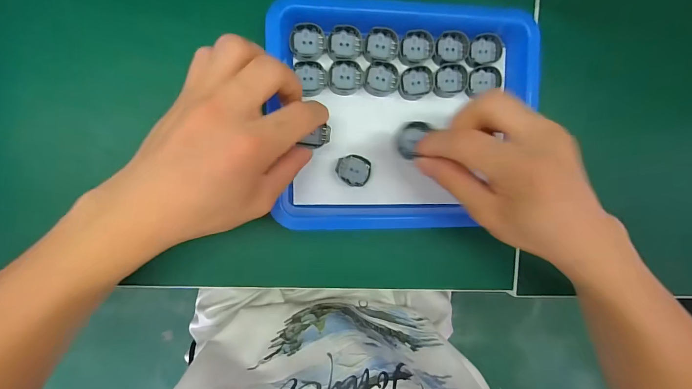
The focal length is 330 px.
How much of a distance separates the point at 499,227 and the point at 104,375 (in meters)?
1.136

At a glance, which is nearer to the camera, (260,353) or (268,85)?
(268,85)

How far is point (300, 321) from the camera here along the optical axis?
1.018 ft

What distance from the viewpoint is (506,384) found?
1.025 meters

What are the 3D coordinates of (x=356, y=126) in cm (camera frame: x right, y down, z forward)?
(0.9, -5.7, 27.5)

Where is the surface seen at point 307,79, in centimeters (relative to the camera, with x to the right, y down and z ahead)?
(-3.1, -9.2, 26.1)

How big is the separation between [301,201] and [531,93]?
211 mm

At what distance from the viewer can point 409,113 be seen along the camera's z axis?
28.0 centimetres

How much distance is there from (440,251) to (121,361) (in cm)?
104.0

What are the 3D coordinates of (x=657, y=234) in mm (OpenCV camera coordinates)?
(561, 72, 592)

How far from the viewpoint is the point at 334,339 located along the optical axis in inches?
11.32

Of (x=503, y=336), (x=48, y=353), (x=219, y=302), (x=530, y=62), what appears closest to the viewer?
(x=48, y=353)

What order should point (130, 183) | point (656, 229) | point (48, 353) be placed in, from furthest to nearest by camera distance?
point (656, 229), point (48, 353), point (130, 183)

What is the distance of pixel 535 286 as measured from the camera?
0.953 feet

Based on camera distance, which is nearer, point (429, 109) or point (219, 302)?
point (429, 109)

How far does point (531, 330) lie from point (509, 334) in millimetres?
71

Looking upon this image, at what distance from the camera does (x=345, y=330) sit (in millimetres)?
294

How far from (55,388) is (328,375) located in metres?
0.984

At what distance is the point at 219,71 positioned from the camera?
179 mm

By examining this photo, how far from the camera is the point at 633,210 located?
61.2 cm

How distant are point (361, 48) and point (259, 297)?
26.4 cm

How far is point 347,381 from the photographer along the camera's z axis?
25.5cm

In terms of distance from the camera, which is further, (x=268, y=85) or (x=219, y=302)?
(x=219, y=302)
